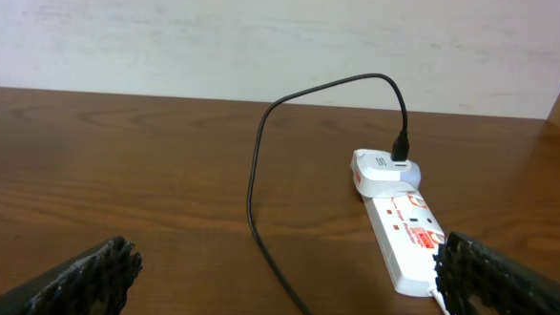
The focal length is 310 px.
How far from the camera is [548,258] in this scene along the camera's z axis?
0.31 metres

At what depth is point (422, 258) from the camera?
0.28 m

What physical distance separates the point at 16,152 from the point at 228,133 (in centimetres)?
28.8

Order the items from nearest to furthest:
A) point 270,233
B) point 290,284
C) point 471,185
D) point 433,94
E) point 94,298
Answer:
point 94,298, point 290,284, point 270,233, point 471,185, point 433,94

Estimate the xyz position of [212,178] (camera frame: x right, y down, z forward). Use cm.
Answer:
(-8.6, 2.6, 39.3)

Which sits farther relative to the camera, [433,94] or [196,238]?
[433,94]

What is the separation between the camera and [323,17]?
1.702ft

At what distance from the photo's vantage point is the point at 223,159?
0.43 meters

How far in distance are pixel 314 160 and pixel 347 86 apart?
212 millimetres

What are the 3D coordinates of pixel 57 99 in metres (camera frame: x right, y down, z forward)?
(-0.409, -0.106, 0.564)

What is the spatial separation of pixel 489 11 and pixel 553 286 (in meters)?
0.60

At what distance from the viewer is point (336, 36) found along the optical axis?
534 millimetres

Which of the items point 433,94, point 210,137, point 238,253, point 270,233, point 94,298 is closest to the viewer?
point 94,298

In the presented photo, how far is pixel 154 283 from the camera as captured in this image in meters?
0.27

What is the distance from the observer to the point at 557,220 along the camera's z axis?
0.36m

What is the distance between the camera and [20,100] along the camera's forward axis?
552 millimetres

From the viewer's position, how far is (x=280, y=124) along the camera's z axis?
0.53 m

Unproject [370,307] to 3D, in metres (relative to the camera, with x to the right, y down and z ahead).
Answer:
(0.075, 0.124, 0.257)

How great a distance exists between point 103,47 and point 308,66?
14.71 inches

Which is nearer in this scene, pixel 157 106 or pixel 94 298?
pixel 94 298

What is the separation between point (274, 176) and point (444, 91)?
1.291ft

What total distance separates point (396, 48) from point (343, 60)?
9.3cm

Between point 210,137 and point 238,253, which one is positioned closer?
point 238,253
